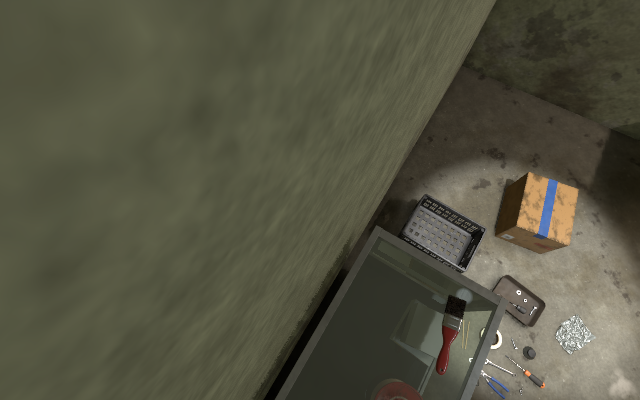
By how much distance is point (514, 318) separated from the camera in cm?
173.0

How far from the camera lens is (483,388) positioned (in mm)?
1611

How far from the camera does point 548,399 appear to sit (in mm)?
1587

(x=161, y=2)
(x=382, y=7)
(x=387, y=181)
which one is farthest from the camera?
(x=387, y=181)

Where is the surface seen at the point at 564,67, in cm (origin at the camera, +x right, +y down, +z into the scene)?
(160.5, -87.0, 200.6)

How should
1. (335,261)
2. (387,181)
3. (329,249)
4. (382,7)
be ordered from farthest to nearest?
(387,181), (335,261), (329,249), (382,7)

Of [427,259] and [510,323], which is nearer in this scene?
[427,259]

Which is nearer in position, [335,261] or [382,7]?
[382,7]

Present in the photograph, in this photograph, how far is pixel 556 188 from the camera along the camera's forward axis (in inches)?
68.97

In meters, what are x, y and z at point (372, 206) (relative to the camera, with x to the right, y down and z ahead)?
(0.240, 0.030, 1.398)

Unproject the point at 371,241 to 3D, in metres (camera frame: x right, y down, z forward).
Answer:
(0.171, 0.137, 1.012)

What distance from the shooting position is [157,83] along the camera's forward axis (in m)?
0.084

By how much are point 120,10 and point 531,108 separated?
2766mm

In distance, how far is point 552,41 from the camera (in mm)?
1921

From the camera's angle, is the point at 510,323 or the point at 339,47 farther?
the point at 510,323

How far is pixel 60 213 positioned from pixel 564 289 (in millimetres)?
2322

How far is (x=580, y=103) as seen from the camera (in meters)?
2.138

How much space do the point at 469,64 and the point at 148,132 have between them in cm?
275.9

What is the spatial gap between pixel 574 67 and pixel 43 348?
270.8cm

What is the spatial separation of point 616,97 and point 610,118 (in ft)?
0.600

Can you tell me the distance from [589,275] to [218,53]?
2409mm

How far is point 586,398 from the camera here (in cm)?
158.6

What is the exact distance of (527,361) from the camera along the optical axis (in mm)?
1652
